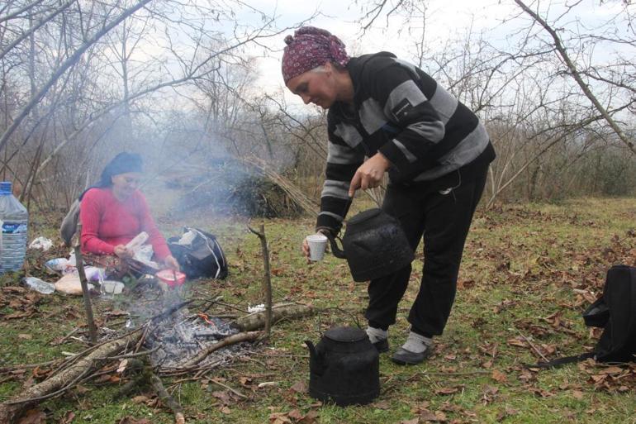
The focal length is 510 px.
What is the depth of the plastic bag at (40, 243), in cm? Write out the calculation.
Endpoints: (29, 243), (52, 246)
True size ≈ 26.0 cm
Size in the image = √((52 − 29)² + (246 − 243)²) = 23 px
Distance from the camera = focal length × true size ÷ size in the image = 510 × 26.0 ÷ 23 = 576.5 cm
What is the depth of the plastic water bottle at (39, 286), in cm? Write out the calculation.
Endpoints: (23, 279), (54, 291)
True size ≈ 27.3 cm
Size in the image = √((54 − 23)² + (291 − 279)²) = 33 px
Distance from the camera = focal length × true size ÷ size in the image = 510 × 27.3 ÷ 33 = 421.9 cm
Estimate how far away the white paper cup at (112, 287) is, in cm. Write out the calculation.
Endpoints: (100, 286), (123, 288)
True size ≈ 19.2 cm
Size in the image = √((123 − 100)² + (288 − 286)²) = 23 px
Distance from the camera = focal length × true size ÷ size in the image = 510 × 19.2 ÷ 23 = 425.7 cm
